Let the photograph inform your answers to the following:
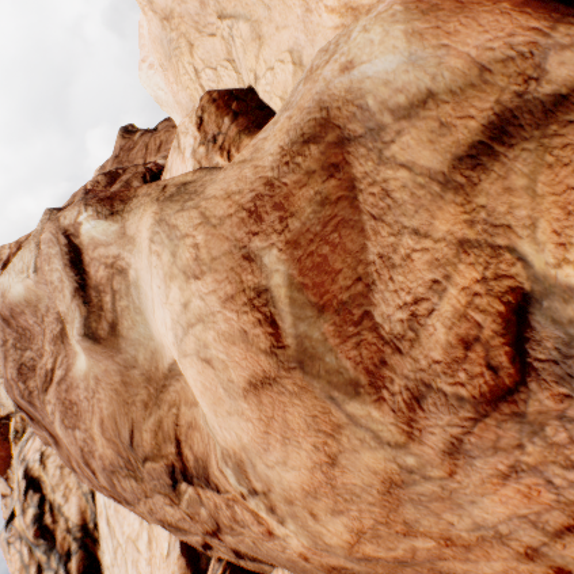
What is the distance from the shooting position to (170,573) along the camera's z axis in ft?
33.9

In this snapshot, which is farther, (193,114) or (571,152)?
(193,114)

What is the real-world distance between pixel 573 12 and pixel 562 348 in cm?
367

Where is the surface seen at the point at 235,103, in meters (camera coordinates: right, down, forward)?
(-1.27, -4.50, 10.08)

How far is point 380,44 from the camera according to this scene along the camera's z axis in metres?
5.16

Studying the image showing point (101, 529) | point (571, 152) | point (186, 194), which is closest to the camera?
point (571, 152)

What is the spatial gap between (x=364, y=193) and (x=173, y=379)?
499 centimetres

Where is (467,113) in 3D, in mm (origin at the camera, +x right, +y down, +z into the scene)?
(2069, -2033, 5038)

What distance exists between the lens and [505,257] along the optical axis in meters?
4.81

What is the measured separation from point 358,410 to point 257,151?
380cm

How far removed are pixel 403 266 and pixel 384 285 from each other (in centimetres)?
31

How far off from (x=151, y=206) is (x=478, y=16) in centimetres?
539

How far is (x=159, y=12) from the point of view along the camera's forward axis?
12.4 metres

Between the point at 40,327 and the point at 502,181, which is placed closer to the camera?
the point at 502,181

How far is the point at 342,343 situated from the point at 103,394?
6.39 meters

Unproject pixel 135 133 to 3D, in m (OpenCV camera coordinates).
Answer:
(-14.62, -14.74, 38.94)

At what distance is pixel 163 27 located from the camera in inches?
506

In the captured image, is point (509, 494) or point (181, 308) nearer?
point (509, 494)

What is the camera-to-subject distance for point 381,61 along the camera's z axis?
204 inches

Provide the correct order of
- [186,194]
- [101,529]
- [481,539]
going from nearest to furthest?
[481,539], [186,194], [101,529]

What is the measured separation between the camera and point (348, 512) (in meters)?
6.12

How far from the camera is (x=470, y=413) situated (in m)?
4.75

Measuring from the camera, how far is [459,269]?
5.00 metres
